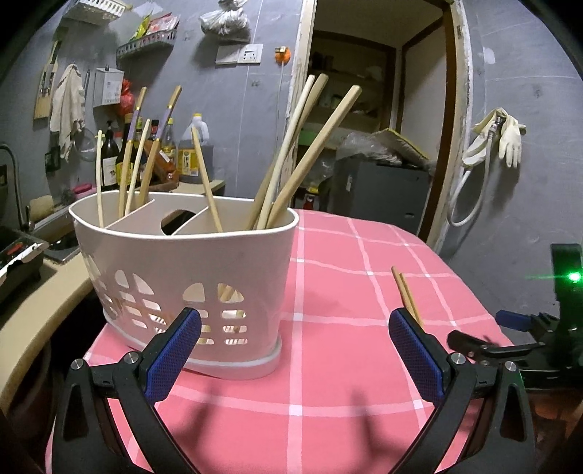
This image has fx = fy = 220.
Q: How much distance separates the camera from pixel (419, 84) in centimetres?
A: 116.1
Q: Quick check: how far is pixel (307, 241) from pixel (403, 402) in centimetres?
A: 28.0
Q: Estimate the real-world distance between pixel (221, 112) and pixel (249, 391). [centimetres]
A: 83.8
